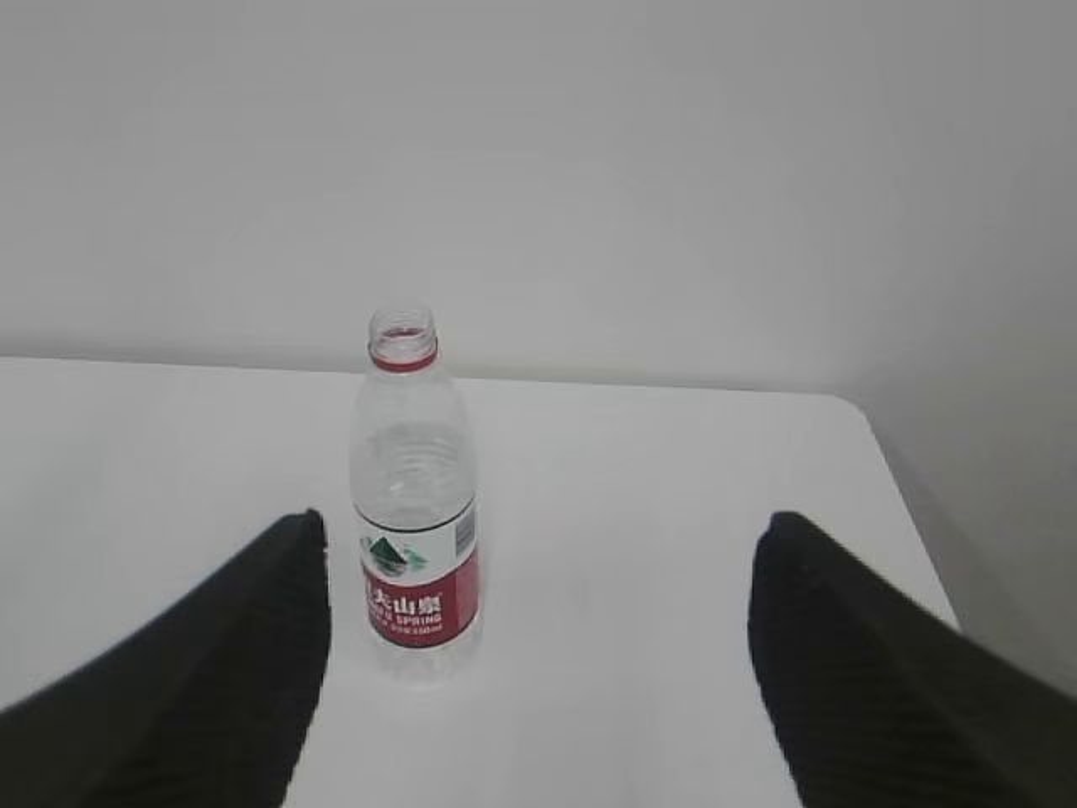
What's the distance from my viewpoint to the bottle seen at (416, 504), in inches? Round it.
Along the camera's viewing axis, the bottle seen at (416, 504) is 16in out.

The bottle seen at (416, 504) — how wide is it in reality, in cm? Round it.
From the image, the width of the bottle seen at (416, 504) is estimated at 6cm.

